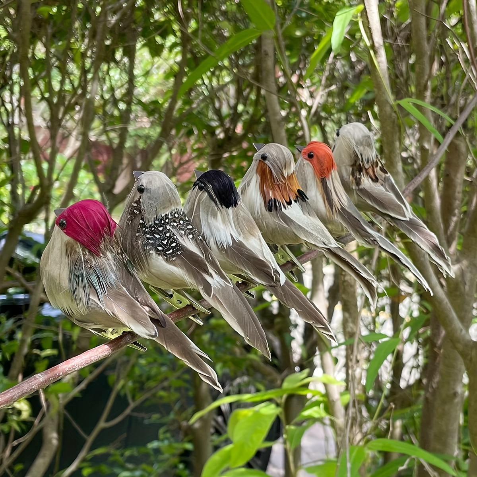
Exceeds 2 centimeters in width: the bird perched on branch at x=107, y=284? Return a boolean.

true

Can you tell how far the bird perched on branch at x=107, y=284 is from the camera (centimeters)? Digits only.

39.8

